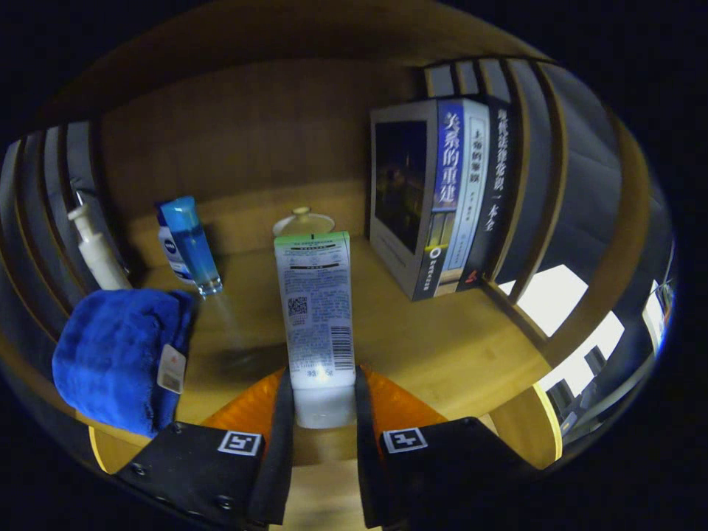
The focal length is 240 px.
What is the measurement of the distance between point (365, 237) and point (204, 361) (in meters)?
0.344

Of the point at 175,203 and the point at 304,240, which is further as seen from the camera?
the point at 175,203

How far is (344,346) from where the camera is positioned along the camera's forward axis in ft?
0.389

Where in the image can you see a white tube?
[318, 316]

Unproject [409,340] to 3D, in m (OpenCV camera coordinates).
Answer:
(0.061, 0.090, 0.242)

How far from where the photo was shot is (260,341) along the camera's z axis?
23.2 cm

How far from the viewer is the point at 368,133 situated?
0.331 meters

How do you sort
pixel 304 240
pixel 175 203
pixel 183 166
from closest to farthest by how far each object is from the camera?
pixel 304 240 < pixel 175 203 < pixel 183 166

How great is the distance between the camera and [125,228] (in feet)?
0.891

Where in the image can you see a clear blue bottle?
(194, 248)

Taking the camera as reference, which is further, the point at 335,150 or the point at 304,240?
the point at 335,150

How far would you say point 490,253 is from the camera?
0.919 feet

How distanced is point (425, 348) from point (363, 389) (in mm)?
144

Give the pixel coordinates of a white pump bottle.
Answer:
(96, 251)

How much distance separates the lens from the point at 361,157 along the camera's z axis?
0.353 m

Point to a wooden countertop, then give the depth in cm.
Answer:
[436,346], 23.2 cm

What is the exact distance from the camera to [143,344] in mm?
130

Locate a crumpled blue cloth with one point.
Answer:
(115, 353)

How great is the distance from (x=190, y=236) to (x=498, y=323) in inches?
15.09

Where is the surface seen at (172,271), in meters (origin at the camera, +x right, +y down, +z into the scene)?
(-0.304, 0.009, 0.324)

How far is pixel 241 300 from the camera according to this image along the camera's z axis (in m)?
0.283

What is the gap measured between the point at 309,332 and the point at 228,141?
0.330 meters
